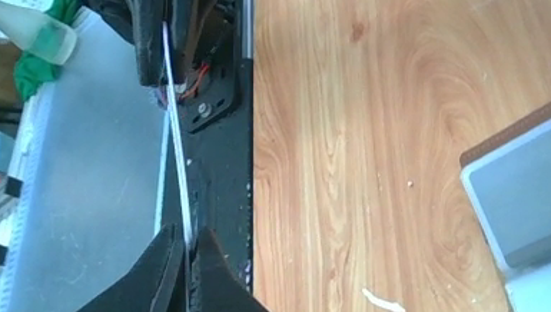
[INFO] the spot at [119, 272] z-depth: 59.4 centimetres.
[INFO] the spot at [418, 205]/the spot at [514, 222] farther from lens: The spot at [418, 205].
[INFO] range to the spot at [115, 73]: 79.9 centimetres.
[INFO] measured depth of the spot at [415, 72]: 41.8 centimetres.
[INFO] distance camera to the spot at [281, 236]: 45.1 centimetres.
[INFO] the spot at [60, 251] camera distance: 71.7 centimetres.
